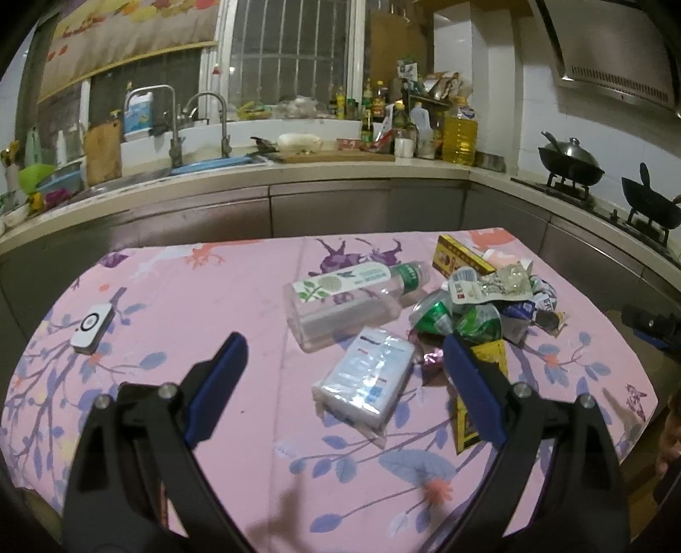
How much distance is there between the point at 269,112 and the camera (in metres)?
0.983

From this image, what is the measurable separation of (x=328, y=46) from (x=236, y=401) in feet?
4.974

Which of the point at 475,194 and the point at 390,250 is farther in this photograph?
the point at 475,194

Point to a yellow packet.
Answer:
(491, 357)

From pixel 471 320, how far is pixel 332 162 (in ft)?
2.038

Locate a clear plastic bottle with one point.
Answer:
[349,304]

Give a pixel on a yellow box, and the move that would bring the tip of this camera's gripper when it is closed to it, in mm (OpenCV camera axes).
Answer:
(460,255), offset (175, -55, 244)

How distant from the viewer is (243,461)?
0.539 ft

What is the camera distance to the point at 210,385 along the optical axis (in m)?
0.071

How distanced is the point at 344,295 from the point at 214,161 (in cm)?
71.4

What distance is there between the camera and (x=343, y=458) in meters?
0.179

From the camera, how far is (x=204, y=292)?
35.9cm

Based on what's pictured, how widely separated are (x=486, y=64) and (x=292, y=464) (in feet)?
5.477

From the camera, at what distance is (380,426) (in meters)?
0.204

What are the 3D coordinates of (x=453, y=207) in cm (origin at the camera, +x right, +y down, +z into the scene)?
(42.1, -24.1, 94.4)

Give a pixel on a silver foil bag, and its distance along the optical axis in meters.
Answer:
[490, 285], 0.285 meters

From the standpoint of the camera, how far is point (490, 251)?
0.393m

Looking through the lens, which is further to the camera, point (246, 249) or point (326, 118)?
point (326, 118)

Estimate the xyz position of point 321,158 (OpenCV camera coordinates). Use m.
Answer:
(-0.071, -0.322, 0.715)

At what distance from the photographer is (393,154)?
107.7cm

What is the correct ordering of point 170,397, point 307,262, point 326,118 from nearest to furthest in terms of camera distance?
point 170,397
point 307,262
point 326,118
